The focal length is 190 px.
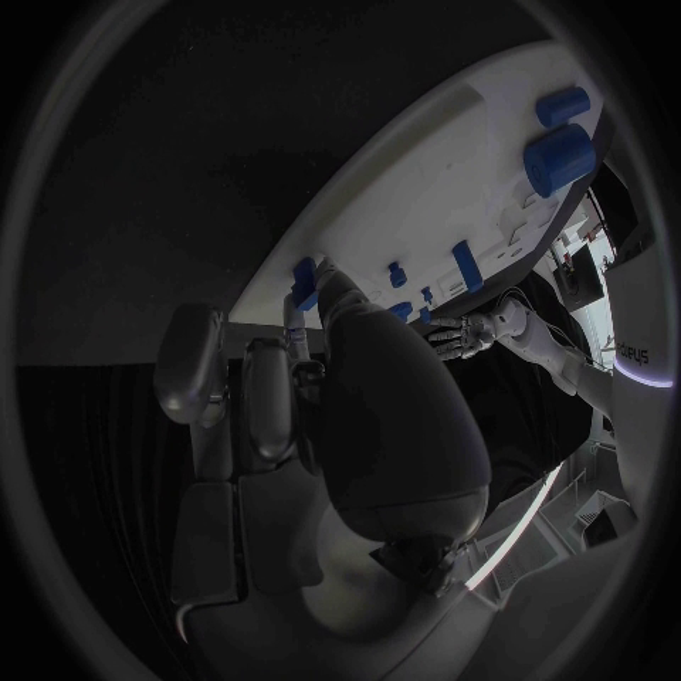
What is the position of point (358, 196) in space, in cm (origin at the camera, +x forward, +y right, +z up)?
(8.2, 1.1, 5.6)

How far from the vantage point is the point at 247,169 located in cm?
7.1

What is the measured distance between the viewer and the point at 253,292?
0.14 m

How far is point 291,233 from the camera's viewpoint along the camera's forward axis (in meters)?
0.11

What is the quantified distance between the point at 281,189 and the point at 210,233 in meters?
0.05

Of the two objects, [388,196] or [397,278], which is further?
[397,278]

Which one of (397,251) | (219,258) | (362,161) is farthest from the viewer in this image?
(397,251)

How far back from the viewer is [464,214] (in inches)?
4.42

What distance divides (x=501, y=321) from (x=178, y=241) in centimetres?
61.8

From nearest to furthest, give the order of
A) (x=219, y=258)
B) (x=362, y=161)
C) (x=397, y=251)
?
1. (x=362, y=161)
2. (x=219, y=258)
3. (x=397, y=251)

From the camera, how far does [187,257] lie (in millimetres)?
96

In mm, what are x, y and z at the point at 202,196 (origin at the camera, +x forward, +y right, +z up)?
(71, -67, 58)

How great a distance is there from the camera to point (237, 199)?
82mm

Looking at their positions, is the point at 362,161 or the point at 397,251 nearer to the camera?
the point at 362,161

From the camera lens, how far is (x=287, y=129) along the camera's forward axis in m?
0.06

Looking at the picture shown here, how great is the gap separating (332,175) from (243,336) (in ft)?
0.60

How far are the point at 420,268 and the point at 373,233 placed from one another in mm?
83

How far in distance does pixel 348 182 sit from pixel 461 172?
0.216ft

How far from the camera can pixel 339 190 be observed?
0.09 meters

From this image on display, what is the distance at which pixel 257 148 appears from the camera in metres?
0.06

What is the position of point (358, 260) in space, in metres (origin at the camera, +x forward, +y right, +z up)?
(0.129, 0.016, 0.045)

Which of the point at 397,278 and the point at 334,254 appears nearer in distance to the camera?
the point at 334,254

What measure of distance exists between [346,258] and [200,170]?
0.311 feet
